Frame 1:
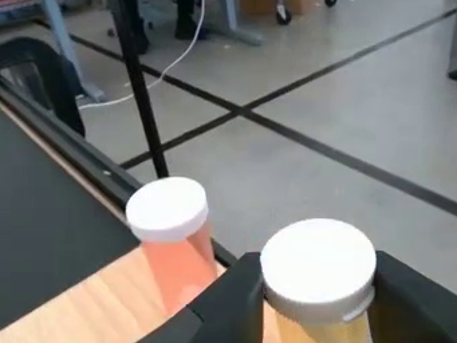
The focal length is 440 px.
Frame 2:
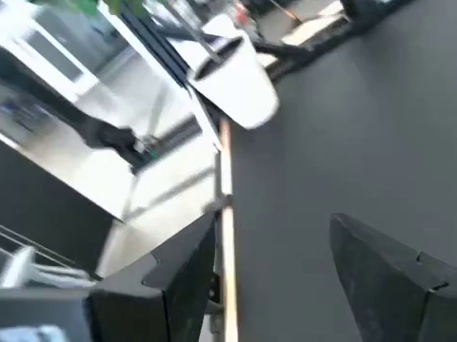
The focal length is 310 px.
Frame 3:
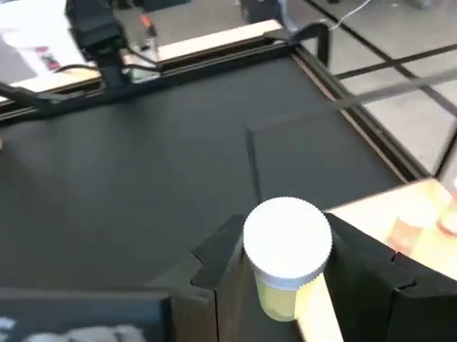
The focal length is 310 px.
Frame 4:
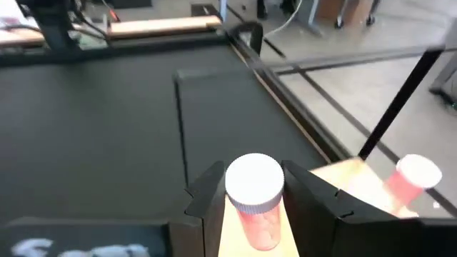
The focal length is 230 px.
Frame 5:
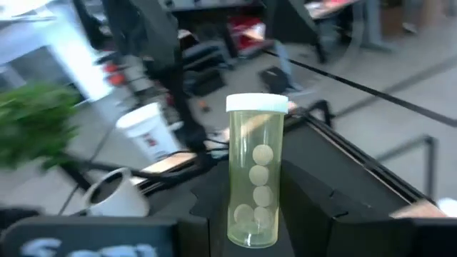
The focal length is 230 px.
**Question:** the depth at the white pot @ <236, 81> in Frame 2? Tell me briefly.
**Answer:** Estimated at 51.3 centimetres.

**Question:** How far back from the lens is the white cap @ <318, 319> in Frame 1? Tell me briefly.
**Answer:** About 9.3 centimetres.

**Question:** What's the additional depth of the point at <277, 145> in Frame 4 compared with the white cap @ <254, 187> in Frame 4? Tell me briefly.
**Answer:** By about 24.0 centimetres.

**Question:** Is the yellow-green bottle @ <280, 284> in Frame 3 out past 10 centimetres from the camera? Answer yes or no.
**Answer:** No

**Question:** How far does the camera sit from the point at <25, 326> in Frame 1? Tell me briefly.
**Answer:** 19.1 centimetres.

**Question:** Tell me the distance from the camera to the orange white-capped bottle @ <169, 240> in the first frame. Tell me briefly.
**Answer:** Around 14.2 centimetres.

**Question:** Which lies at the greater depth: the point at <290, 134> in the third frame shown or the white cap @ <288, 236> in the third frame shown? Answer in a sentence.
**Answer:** My answer is the point at <290, 134> in the third frame shown.

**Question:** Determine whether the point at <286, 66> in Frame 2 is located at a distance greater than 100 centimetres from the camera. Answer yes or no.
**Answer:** No

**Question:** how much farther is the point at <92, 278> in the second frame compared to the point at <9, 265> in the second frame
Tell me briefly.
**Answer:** 96.1 centimetres behind.

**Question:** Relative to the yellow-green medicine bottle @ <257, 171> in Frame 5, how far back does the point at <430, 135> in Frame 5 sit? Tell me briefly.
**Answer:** Looks like 144.9 centimetres.

